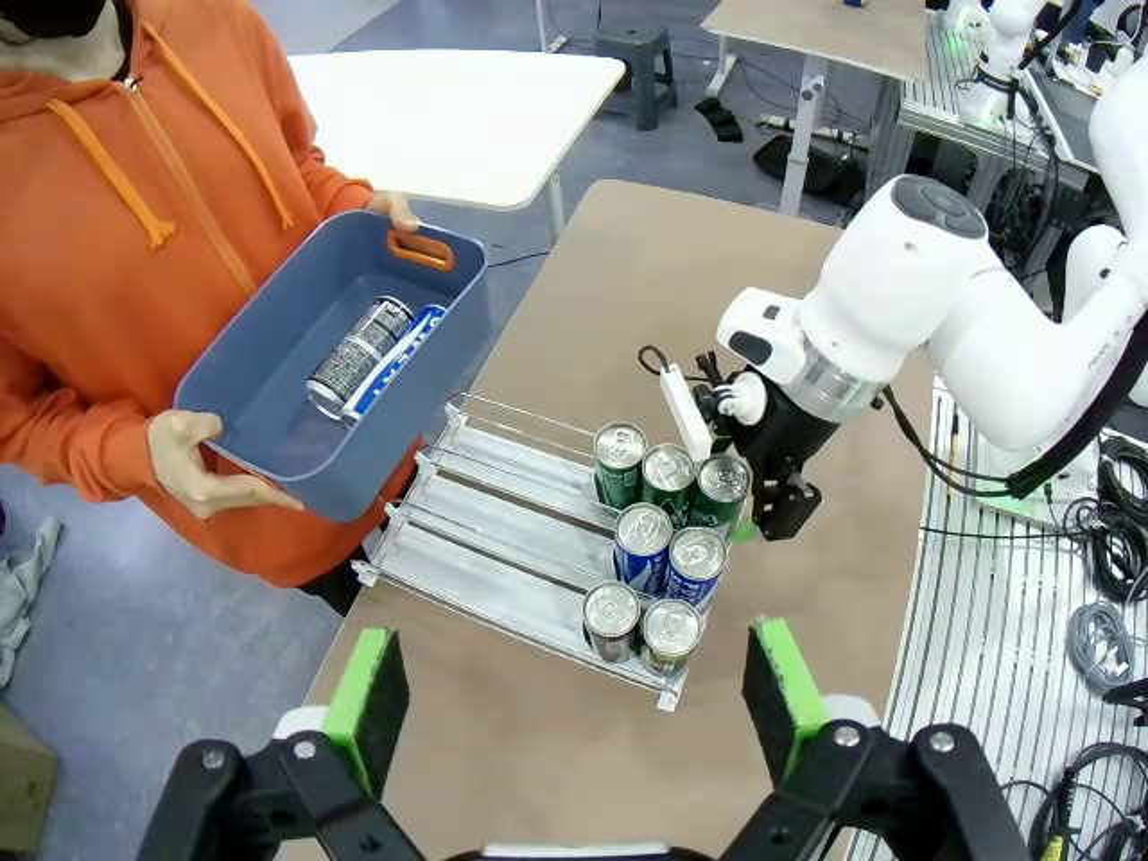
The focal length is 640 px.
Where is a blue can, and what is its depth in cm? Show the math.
Position in the image: (643, 530)
Endpoints: (615, 545), (668, 552)
Size in pixels = sqrt((668 - 615)**2 + (552 - 545)**2) = 53 px
True size ~ 4.8 cm
Depth = focal length * true size / size in pixels = 640 * 4.8 / 53 = 58.0 cm
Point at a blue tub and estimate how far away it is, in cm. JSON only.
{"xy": [248, 377], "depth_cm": 56.6}
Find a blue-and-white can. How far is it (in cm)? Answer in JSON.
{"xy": [695, 547], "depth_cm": 55.7}
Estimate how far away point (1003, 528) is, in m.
0.811
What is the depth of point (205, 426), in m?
0.474
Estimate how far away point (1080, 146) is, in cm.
110.9
